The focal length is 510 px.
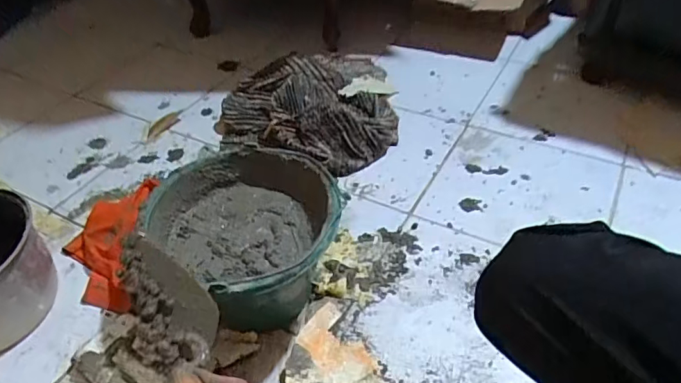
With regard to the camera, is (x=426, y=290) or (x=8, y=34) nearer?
(x=426, y=290)

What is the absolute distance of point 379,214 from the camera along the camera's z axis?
0.917m

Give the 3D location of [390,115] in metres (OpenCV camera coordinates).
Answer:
(0.102, -0.157, 1.060)

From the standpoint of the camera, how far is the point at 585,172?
3.197ft

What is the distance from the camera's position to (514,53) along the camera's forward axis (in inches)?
52.12

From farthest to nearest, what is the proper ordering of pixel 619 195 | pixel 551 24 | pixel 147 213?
1. pixel 551 24
2. pixel 619 195
3. pixel 147 213

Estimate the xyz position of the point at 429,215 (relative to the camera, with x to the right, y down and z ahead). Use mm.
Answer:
(157, 42, 913)

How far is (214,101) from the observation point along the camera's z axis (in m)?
1.192

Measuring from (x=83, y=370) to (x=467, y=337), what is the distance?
539 mm

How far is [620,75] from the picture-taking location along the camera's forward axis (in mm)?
1153

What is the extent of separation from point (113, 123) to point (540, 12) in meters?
1.121

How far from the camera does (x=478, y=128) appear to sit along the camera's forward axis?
111.1cm

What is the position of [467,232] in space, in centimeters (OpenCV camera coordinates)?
(21.6, 7.0, 88.3)

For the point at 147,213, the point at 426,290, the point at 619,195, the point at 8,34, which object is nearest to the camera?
the point at 147,213

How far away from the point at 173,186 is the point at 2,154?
2.033 ft

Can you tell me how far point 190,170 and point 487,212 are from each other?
0.512 meters

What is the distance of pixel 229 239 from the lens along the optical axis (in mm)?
716

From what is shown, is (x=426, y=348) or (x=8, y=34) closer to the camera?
(x=426, y=348)

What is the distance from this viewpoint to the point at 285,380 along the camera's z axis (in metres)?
0.676

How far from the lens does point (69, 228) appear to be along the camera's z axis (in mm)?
932

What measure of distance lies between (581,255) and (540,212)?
0.475 metres

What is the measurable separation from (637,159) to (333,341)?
2.238 ft
